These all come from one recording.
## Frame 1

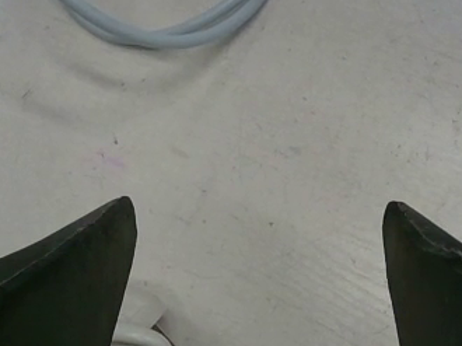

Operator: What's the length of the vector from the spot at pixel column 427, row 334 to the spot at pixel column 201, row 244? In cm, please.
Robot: approximately 17.0 centimeters
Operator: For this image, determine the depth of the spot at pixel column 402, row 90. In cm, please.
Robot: approximately 26.8 centimeters
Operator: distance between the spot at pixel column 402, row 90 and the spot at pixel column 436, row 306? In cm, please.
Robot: approximately 18.9 centimeters
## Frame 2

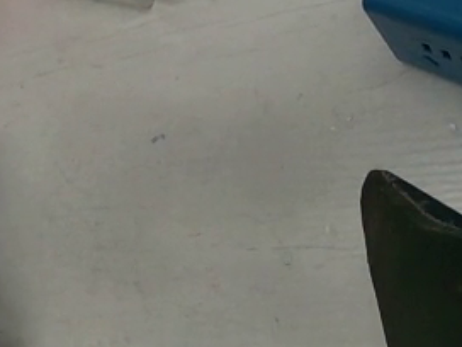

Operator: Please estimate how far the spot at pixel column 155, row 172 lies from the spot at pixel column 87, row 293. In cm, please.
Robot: approximately 5.9 centimeters
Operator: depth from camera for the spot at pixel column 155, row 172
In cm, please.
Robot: approximately 28.3 centimeters
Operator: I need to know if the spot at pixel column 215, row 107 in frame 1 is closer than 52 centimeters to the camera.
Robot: yes
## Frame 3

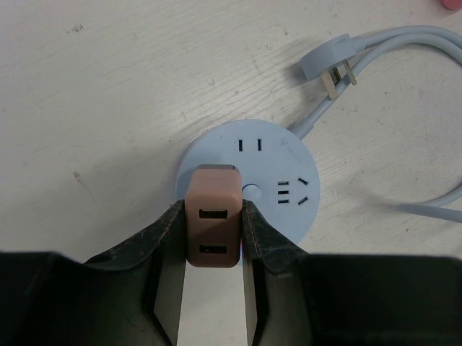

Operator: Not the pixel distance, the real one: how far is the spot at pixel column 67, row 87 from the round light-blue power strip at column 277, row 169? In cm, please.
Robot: approximately 15.3 centimeters
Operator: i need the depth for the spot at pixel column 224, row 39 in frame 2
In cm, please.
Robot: approximately 28.0 centimeters
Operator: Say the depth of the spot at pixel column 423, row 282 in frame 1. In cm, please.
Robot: approximately 10.6 centimeters
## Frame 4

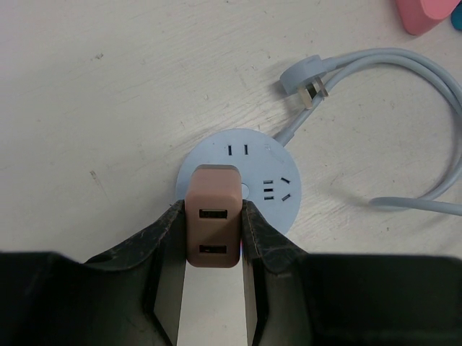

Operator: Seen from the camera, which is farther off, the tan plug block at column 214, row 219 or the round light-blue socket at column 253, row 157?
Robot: the round light-blue socket
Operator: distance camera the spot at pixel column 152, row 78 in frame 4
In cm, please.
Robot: approximately 24.3 centimeters
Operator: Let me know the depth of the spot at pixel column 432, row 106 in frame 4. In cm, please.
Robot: approximately 27.4 centimeters
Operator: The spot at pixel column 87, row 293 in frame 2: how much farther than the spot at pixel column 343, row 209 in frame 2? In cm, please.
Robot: approximately 4.1 centimeters
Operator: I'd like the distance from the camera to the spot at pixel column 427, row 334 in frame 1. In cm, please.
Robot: approximately 10.3 centimeters
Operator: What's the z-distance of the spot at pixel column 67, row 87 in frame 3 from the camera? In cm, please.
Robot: approximately 19.1 centimeters
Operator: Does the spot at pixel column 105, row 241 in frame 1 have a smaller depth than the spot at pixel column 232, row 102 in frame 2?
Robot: yes
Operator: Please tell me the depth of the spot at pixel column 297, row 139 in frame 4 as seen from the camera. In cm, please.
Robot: approximately 25.8 centimeters
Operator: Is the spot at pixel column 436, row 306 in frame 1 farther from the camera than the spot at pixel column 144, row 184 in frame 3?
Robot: no
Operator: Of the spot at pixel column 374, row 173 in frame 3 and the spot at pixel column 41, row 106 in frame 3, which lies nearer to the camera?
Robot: the spot at pixel column 41, row 106 in frame 3
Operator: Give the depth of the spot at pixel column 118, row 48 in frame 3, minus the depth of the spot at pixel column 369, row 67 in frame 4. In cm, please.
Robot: -7.2 centimeters
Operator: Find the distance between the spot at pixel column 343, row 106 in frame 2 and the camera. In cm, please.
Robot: approximately 25.3 centimeters
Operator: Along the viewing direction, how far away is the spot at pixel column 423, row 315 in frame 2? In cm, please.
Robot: approximately 11.5 centimeters
